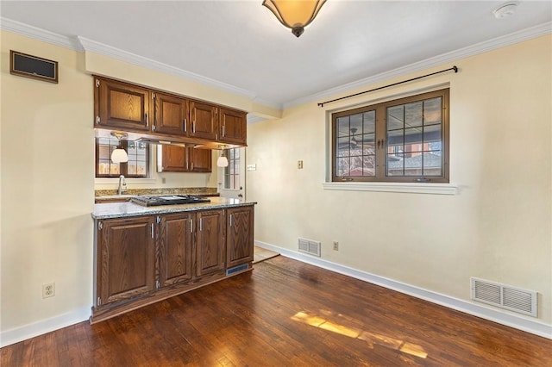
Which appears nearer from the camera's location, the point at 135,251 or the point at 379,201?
the point at 135,251

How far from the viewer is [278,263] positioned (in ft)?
12.9

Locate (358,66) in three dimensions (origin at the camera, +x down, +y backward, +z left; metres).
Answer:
(-1.30, -2.85, -0.91)

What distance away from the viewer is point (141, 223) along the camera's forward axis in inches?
99.8

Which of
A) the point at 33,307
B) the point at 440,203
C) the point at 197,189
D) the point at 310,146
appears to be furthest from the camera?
the point at 197,189

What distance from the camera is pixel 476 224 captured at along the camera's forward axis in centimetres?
245

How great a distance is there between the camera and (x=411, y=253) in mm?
2881

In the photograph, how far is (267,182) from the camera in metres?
4.65

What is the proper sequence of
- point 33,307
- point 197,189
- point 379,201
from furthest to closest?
point 197,189
point 379,201
point 33,307

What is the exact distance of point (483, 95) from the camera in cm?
239

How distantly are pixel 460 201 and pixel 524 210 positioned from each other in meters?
0.46

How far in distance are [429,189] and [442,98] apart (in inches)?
38.5

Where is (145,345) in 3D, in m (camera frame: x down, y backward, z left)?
(1.26, -1.99, 1.02)

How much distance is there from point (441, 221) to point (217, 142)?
9.02ft

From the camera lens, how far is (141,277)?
2.53 metres

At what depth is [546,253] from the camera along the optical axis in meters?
2.12

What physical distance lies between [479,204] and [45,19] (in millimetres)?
4030

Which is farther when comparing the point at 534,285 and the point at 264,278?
the point at 264,278

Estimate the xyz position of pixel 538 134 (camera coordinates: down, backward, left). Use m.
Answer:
(-0.40, -2.13, -2.18)

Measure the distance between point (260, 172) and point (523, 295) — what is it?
147 inches

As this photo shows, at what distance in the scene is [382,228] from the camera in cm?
313

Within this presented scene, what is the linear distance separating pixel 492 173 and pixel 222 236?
2901mm

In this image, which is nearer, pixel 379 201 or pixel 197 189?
pixel 379 201
